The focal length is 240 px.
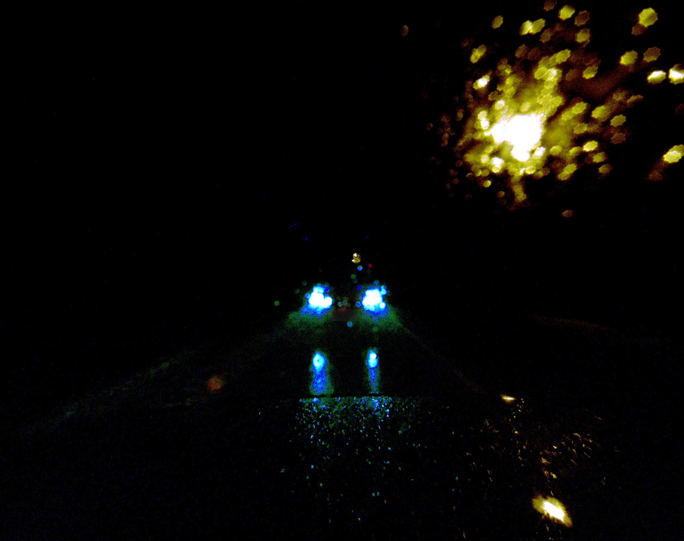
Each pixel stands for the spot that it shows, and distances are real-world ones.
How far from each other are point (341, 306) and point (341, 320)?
1.21 feet

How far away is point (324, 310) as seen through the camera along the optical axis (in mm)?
6050

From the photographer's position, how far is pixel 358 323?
6.08 m

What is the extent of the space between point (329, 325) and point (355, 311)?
30.7 inches

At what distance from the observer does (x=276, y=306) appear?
12.0 metres

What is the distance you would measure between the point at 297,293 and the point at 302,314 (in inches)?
330

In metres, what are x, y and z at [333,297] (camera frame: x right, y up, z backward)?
(-0.25, -0.65, -6.41)

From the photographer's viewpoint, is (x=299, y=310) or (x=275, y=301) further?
(x=275, y=301)

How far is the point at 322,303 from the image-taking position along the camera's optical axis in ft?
20.2

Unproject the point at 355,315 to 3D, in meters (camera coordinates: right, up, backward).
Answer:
(0.29, -1.05, -5.97)

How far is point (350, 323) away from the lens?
614 cm

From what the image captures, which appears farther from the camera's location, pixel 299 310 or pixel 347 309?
pixel 299 310

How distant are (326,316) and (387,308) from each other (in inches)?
218

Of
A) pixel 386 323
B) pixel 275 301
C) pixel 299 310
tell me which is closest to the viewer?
pixel 386 323

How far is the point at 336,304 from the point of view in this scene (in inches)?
237

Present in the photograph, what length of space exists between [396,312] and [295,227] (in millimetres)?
35085

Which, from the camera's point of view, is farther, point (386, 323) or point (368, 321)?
point (386, 323)

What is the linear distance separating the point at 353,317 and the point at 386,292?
1336 centimetres

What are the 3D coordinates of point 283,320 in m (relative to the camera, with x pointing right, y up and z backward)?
(-2.08, -1.66, -8.41)

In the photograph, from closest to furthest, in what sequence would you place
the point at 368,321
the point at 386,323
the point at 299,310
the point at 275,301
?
the point at 368,321 → the point at 386,323 → the point at 299,310 → the point at 275,301

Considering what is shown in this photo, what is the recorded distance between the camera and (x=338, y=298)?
6.28 meters

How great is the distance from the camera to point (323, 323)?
19.8 feet

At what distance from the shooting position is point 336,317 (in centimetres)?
603
